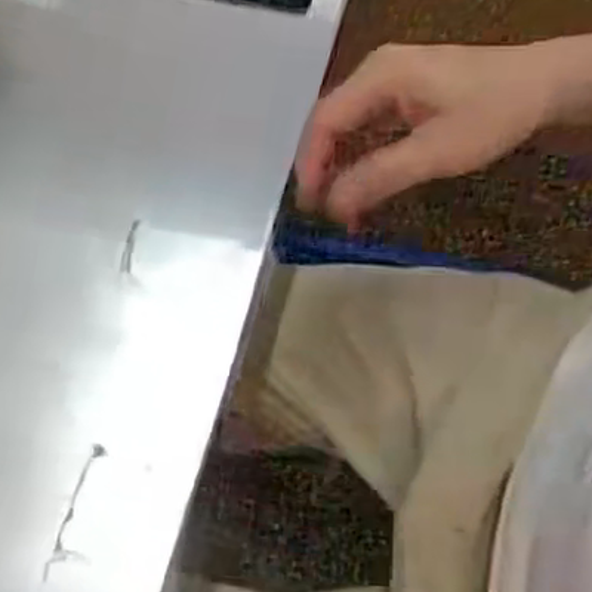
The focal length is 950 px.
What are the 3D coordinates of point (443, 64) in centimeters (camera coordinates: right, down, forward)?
(7.3, -11.5, 47.0)

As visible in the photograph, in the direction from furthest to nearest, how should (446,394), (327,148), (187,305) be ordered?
(446,394) → (187,305) → (327,148)

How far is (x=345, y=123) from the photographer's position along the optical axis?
18.32 inches

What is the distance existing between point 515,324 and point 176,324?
0.249 meters

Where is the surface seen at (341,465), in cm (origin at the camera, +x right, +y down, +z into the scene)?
(3.1, 11.8, 69.0)

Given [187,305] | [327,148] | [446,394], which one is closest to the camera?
[327,148]

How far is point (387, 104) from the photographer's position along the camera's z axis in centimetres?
46.4

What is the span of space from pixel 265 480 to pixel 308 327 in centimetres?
11.2

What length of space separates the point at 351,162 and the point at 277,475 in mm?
302

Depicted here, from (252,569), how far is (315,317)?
17.9cm

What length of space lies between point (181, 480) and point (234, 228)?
0.486ft

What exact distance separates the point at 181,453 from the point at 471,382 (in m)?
0.224

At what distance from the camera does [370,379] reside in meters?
0.688

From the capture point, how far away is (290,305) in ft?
2.360

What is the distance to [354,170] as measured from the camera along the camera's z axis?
1.533ft

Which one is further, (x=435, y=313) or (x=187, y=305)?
(x=435, y=313)

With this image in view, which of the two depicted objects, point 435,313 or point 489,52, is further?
point 435,313

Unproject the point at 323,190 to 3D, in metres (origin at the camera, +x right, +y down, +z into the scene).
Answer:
(0.014, -0.052, 0.472)

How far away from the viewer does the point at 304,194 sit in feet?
1.556

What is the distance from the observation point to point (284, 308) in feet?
2.369

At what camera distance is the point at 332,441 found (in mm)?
694

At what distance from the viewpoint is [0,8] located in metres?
0.534

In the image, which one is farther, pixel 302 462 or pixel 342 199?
pixel 302 462
